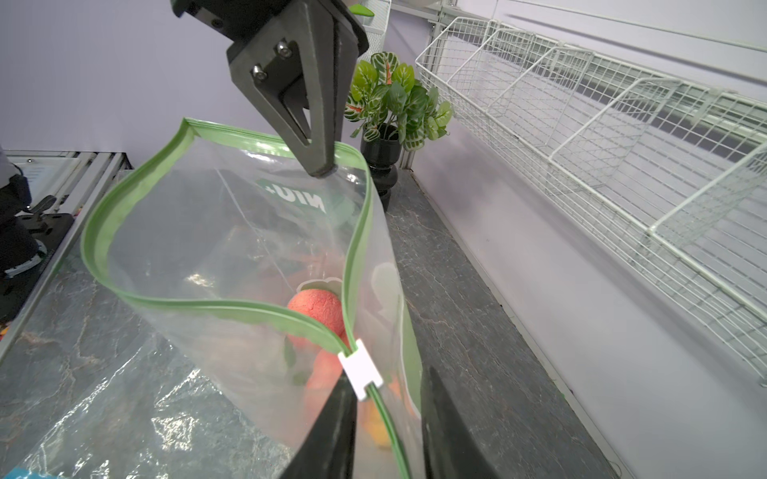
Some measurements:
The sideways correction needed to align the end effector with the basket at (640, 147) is 31 cm to the right.
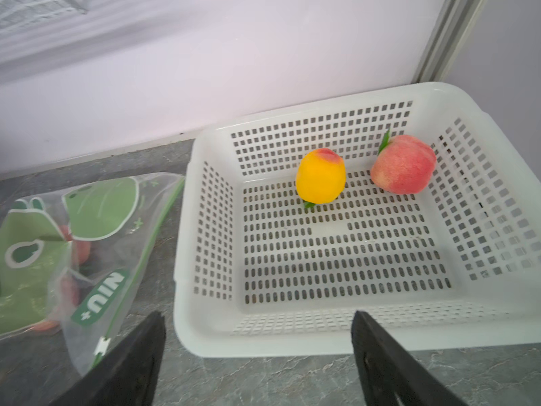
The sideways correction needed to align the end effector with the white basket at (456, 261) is 24 cm to the right.
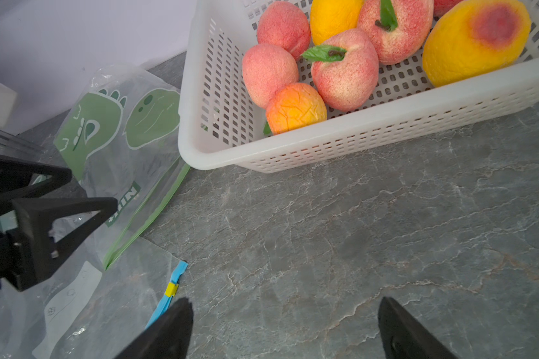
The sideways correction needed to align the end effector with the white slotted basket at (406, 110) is 8 cm to the right.
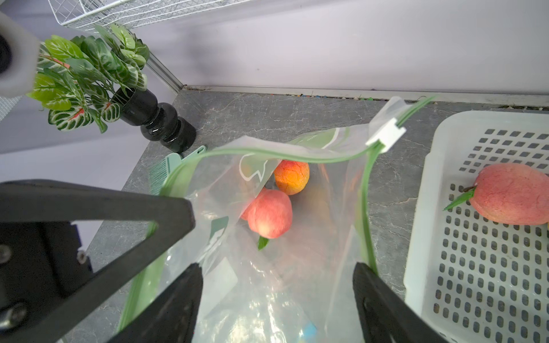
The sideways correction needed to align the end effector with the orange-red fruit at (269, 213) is 1 cm to the left.
